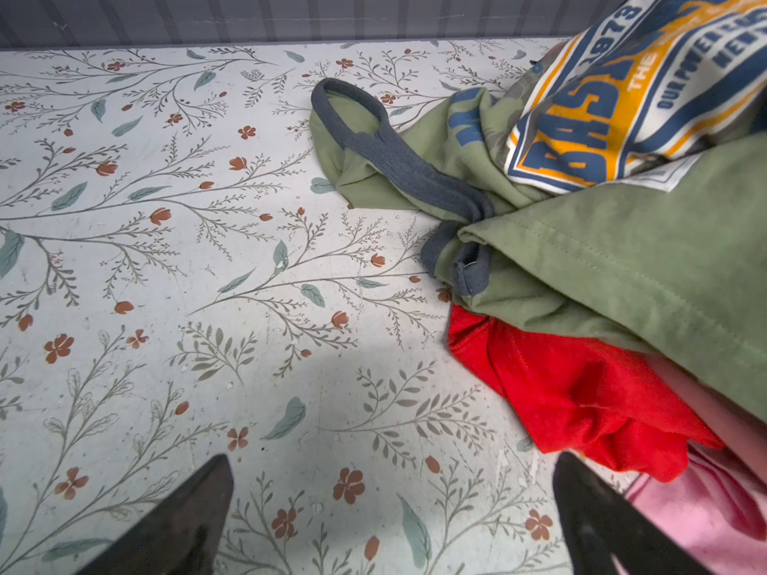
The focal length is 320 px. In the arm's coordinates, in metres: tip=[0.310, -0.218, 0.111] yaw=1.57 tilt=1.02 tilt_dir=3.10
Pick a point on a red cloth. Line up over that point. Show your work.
Red cloth: pixel (578, 393)
Going straight down, the gripper lands at: (377, 486)
Gap right in the picture: about 0.112 m
Gap up in the picture: about 0.040 m
Picture right, in the arm's axes = (cos(yaw), sin(yaw)) = (cos(1.57), sin(1.57)) = (0.001, 1.000)
Picture up, in the arm's axes = (-sin(yaw), cos(yaw)) = (-1.000, 0.001)
Move = gap right * picture right + gap up * picture up = 0.112 * (0.001, 1.000) + 0.040 * (-1.000, 0.001) = (-0.040, 0.112) m
Goal = tip + move = (0.310, -0.218) + (-0.040, 0.112) = (0.270, -0.106) m
Distance to move = sqrt((-0.040)^2 + 0.112^2) = 0.119 m
Lined up to begin with (within 0.02 m)? 0.119 >= 0.02, so no
